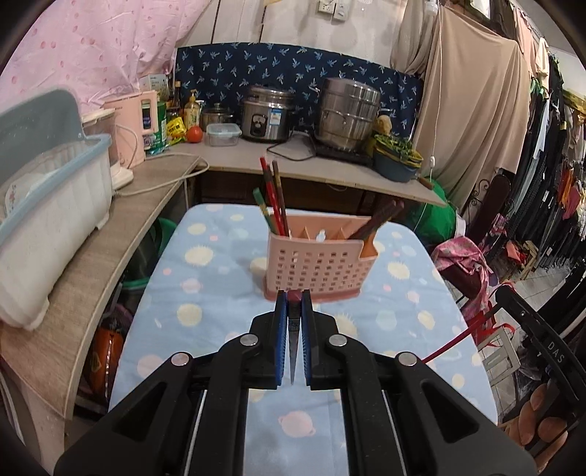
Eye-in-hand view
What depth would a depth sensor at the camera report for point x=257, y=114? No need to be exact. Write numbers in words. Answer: Thirty-four inches.
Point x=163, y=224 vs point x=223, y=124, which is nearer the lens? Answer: Point x=163, y=224.
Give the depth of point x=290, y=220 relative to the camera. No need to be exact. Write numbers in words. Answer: Fourteen inches.
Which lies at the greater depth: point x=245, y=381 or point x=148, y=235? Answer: Point x=148, y=235.
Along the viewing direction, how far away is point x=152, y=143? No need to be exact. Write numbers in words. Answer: Twenty-seven inches.
